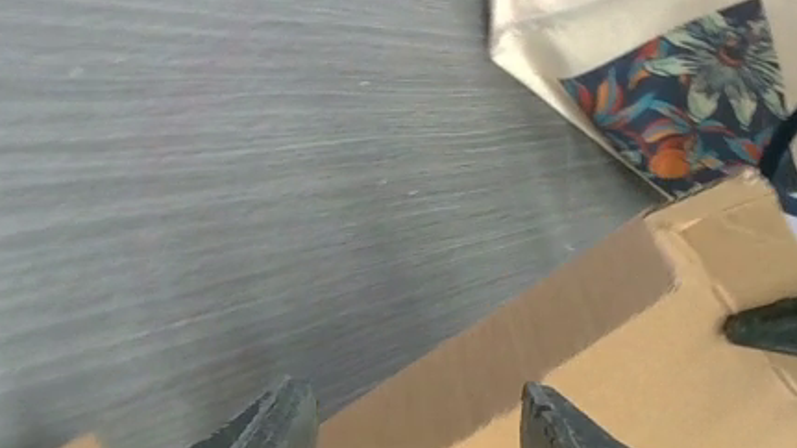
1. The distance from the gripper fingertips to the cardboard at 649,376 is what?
approximately 6.1 inches
